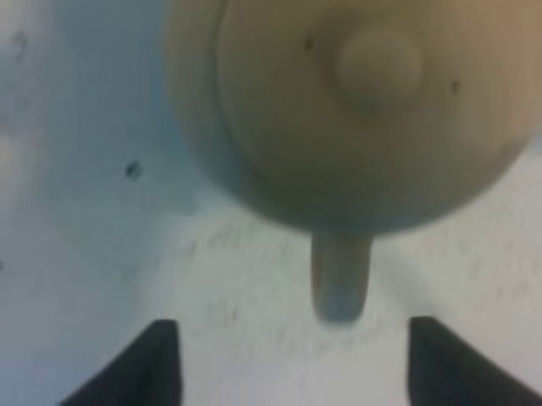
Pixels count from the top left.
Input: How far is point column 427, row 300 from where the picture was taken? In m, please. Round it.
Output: 0.20
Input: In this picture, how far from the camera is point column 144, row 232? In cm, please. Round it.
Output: 20
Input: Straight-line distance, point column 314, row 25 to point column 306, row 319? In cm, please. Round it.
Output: 12
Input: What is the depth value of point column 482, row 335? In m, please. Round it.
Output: 0.20
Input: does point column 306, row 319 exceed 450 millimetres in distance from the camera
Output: no
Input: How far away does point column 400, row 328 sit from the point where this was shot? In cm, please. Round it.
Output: 21
